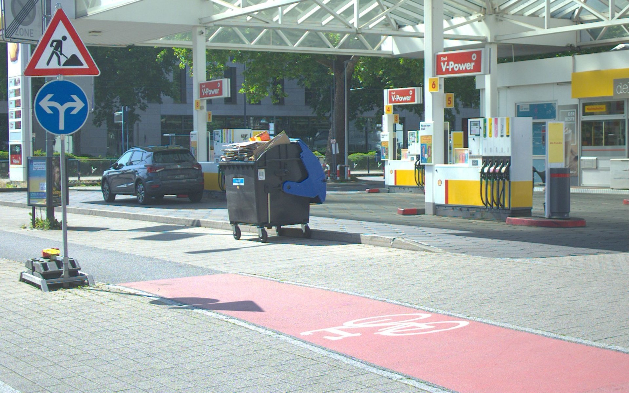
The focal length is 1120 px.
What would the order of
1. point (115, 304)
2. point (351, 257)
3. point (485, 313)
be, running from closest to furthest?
1. point (485, 313)
2. point (115, 304)
3. point (351, 257)

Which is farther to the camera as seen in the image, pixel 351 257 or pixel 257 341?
pixel 351 257

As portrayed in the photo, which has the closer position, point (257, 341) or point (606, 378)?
point (606, 378)

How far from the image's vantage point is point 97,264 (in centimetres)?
1449

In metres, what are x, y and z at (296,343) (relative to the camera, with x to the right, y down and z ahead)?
(-0.12, 1.17, 8.73)

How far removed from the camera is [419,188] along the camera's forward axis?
3474 cm

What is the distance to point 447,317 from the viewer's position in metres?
9.72

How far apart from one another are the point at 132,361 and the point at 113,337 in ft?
3.62

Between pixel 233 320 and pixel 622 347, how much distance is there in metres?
3.35

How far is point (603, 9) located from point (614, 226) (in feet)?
50.6

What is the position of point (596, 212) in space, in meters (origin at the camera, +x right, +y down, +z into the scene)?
(6.14, 0.44, 24.25)

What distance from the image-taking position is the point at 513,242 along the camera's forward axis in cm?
1657

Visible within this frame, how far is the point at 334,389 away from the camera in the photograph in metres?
7.17

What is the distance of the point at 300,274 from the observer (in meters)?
12.8

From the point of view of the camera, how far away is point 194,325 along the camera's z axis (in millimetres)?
9683

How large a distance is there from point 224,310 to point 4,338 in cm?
202

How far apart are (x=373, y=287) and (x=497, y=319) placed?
2.34 metres

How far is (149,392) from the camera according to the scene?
7.31 metres

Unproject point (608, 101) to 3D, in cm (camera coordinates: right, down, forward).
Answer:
(929, -285, 3519)

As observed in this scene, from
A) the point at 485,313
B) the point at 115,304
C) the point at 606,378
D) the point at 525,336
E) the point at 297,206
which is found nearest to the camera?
the point at 606,378

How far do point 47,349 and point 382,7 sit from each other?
3216 centimetres

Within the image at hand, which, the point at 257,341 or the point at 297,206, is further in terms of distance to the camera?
the point at 297,206

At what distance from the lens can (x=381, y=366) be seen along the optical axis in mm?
7807
